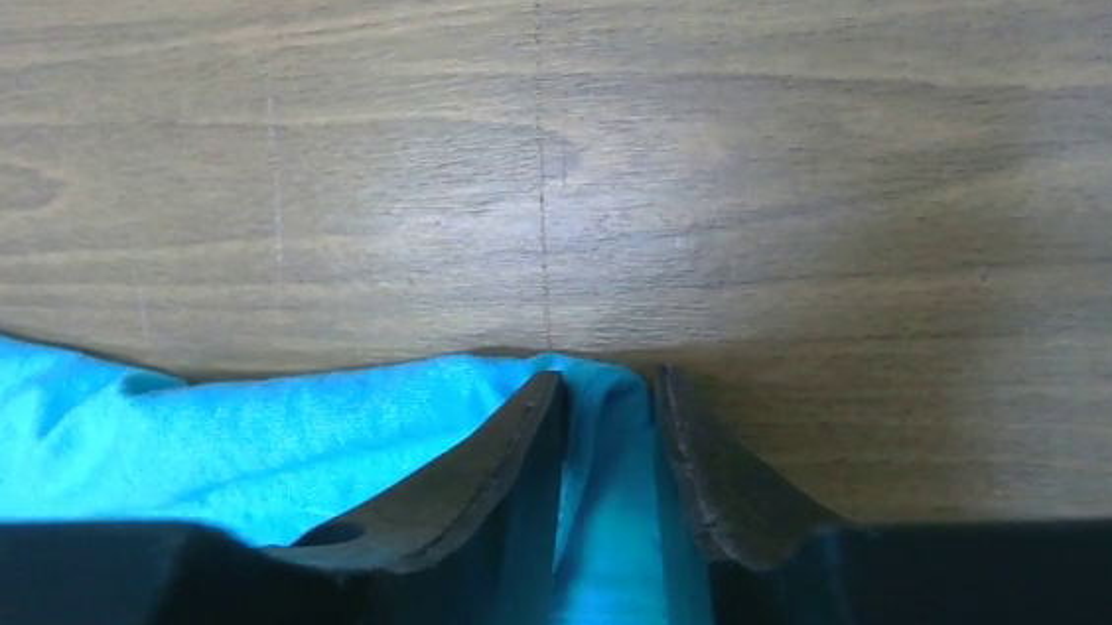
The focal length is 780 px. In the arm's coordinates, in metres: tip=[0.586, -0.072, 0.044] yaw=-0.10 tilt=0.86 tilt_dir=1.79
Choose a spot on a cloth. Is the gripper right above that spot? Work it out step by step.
Cloth: pixel (107, 438)
Spot straight below the gripper: (613, 383)
Gap right in the image ≈ -0.136 m
Gap up in the image ≈ -0.022 m
Image right, in the arm's axes = (cos(yaw), sin(yaw)) = (cos(-0.10), sin(-0.10)) = (0.995, -0.100)
Image up, in the arm's axes = (-sin(yaw), cos(yaw)) = (0.100, 0.995)
Move = gap right * image right + gap up * image up = -0.136 * (0.995, -0.100) + (-0.022) * (0.100, 0.995) = (-0.138, -0.008) m
New position = tip + move = (0.586, -0.072) + (-0.138, -0.008) = (0.448, -0.080) m
Length of the move = sqrt((-0.138)^2 + (-0.008)^2) = 0.138 m
Lined up (within 0.02 m)? 0.138 >= 0.02, so no
